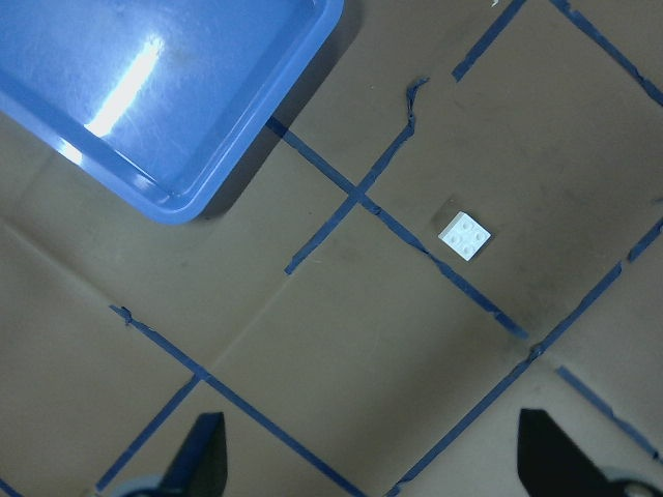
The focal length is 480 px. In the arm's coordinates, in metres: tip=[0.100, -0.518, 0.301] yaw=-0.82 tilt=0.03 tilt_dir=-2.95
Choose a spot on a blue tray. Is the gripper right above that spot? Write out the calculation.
Blue tray: pixel (152, 93)
Spot straight below the gripper: (352, 264)
Error right in the picture ≈ -0.178 m
Error up in the picture ≈ 0.163 m
Picture right, in the arm's axes = (cos(yaw), sin(yaw)) = (cos(-0.82), sin(-0.82)) = (0.682, -0.731)
Picture up, in the arm's axes = (-sin(yaw), cos(yaw)) = (0.731, 0.682)
Move = error right × picture right + error up × picture up = -0.178 × (0.682, -0.731) + 0.163 × (0.731, 0.682) = (-0.002, 0.241) m
Target = tip + move = (0.100, -0.518) + (-0.002, 0.241) = (0.098, -0.277) m
Distance to move = √((-0.002)² + 0.241²) = 0.241 m
Lined up (within 0.02 m)? 0.241 ≥ 0.02, so no
